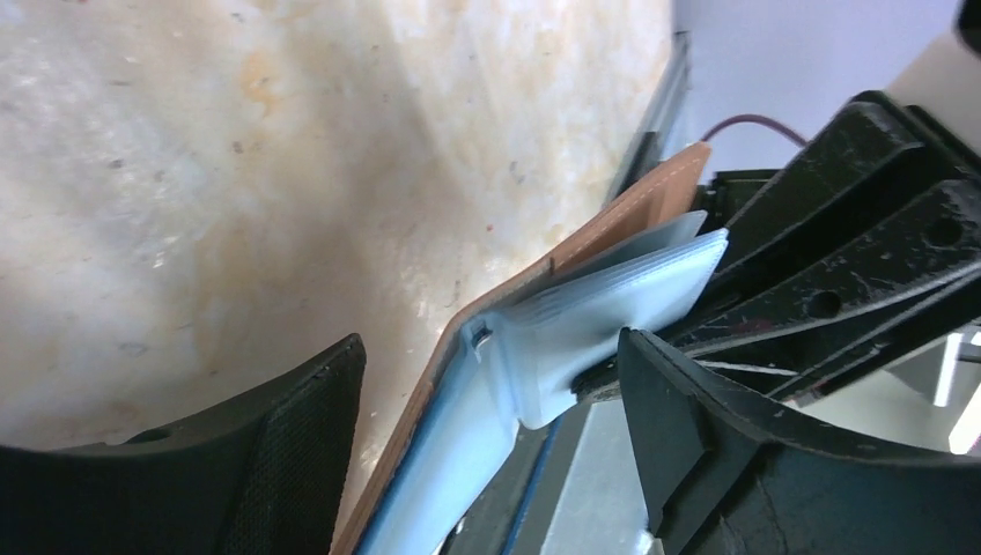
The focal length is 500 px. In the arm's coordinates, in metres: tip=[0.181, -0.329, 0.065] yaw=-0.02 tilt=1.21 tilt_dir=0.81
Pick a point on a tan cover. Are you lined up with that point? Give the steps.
Tan cover: pixel (655, 201)
Where the gripper would land, going straight down: (365, 324)
Offset right in the picture ~ 0.014 m
Offset up in the picture ~ 0.041 m
Picture right, in the arm's axes = (cos(yaw), sin(yaw)) = (cos(-0.02), sin(-0.02)) = (1.000, -0.020)
Picture up, in the arm's axes = (-sin(yaw), cos(yaw)) = (0.020, 1.000)
Move = offset right * picture right + offset up * picture up = 0.014 * (1.000, -0.020) + 0.041 * (0.020, 1.000) = (0.015, 0.041) m
Target = tip + move = (0.181, -0.329) + (0.015, 0.041) = (0.196, -0.288) m
Length of the move = sqrt(0.015**2 + 0.041**2) = 0.044 m
Lined up (within 0.02 m)? 0.044 >= 0.02, so no
